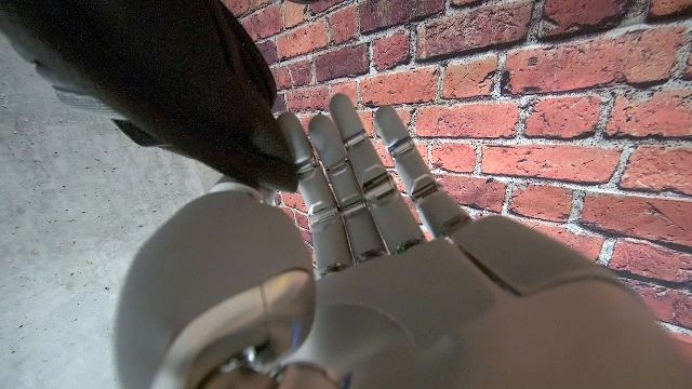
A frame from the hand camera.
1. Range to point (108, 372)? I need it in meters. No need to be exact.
0.77 m.
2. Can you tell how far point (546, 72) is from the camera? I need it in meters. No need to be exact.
0.37 m.
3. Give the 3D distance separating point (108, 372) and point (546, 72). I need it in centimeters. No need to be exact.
132 cm.
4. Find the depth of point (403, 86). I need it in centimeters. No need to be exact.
52 cm.
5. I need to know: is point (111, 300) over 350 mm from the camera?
Yes.
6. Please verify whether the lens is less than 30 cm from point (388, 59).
No.
